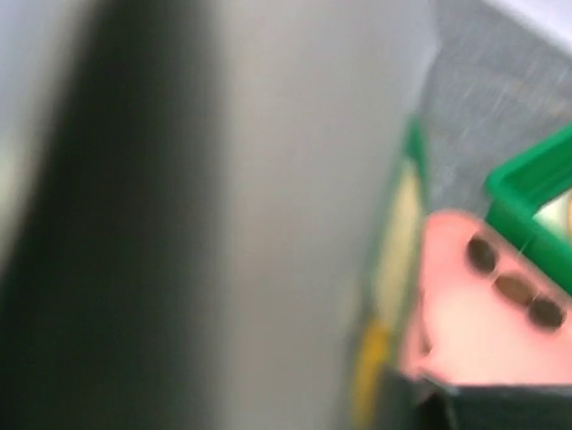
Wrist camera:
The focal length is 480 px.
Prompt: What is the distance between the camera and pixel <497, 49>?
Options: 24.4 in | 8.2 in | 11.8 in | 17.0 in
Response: 24.4 in

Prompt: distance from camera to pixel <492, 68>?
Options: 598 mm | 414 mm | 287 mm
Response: 598 mm

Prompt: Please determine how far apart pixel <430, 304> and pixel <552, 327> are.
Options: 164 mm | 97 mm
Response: 97 mm

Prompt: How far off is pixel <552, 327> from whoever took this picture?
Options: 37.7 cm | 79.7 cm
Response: 37.7 cm

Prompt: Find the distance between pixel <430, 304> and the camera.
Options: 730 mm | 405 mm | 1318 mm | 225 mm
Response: 405 mm

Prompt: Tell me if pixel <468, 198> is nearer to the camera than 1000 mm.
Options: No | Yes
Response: Yes

